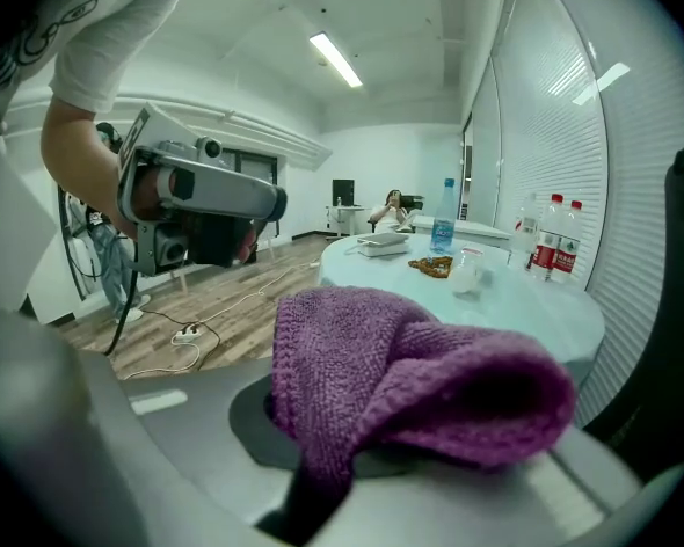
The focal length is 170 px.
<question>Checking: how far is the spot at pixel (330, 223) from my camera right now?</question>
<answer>4.01 meters</answer>
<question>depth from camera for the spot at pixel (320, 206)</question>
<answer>4.09 meters</answer>
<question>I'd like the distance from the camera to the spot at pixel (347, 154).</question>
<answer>3.38 meters</answer>
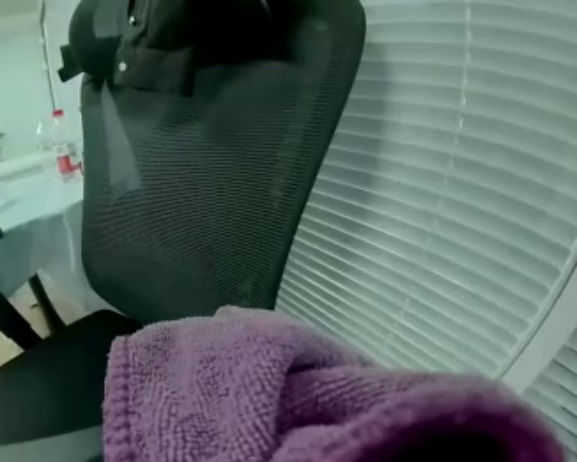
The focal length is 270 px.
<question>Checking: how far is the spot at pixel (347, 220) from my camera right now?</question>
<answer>0.40 meters</answer>
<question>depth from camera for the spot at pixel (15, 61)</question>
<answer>1.98 meters</answer>
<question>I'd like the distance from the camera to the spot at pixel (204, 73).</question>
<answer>0.34 meters</answer>
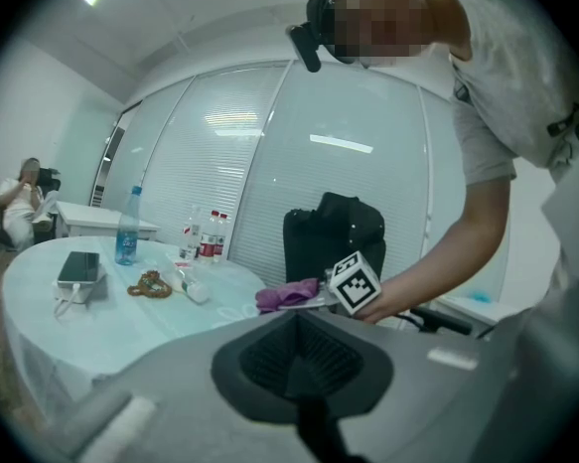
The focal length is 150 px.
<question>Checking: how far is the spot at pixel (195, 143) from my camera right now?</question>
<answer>0.97 meters</answer>
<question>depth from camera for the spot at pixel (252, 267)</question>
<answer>0.82 meters</answer>
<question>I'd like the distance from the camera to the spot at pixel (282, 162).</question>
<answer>0.86 meters</answer>
